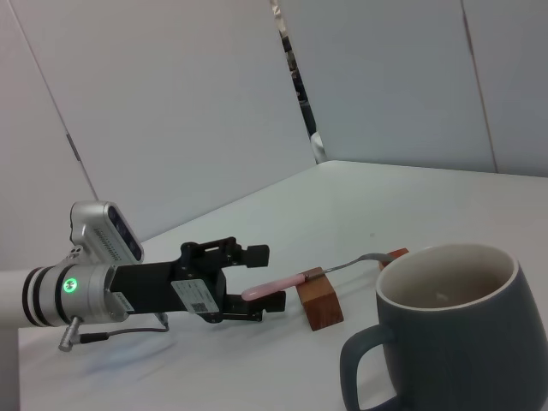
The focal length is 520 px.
how far away is point (210, 145) from point (2, 287)
Measure in metres.
About 0.483 m
Estimate how far from the lens point (210, 145) is. Measure in metres.
About 0.914 m
How far from the camera would you say point (499, 169) is, in metres?
About 0.689 m
What's the camera's distance to point (163, 60), in metres?
About 0.858 m
